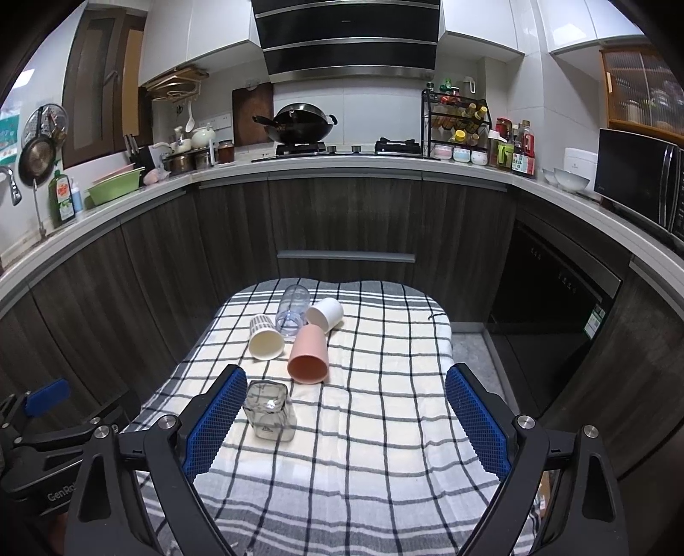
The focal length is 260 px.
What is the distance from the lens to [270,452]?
342 mm

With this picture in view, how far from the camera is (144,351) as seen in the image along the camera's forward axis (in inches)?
29.42

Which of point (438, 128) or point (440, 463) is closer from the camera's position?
point (440, 463)

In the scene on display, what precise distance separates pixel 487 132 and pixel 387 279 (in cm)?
93.6

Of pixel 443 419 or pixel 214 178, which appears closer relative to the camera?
pixel 443 419

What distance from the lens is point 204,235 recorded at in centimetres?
109.4

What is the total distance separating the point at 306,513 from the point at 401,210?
970mm

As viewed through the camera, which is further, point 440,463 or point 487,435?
point 440,463

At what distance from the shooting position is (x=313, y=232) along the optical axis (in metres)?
1.05

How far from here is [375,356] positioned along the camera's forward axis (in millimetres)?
529

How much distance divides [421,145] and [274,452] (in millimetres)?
1403

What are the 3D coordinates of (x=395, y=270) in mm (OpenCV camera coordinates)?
(209, -98, 1105)

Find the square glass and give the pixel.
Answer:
(270, 411)

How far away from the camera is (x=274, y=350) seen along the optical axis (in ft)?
1.71

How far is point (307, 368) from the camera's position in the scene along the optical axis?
1.560ft

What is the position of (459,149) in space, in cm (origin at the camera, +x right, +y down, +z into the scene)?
(53.7, -68.1, 103.1)

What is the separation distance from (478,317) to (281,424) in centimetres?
110.9

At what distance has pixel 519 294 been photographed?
850 millimetres
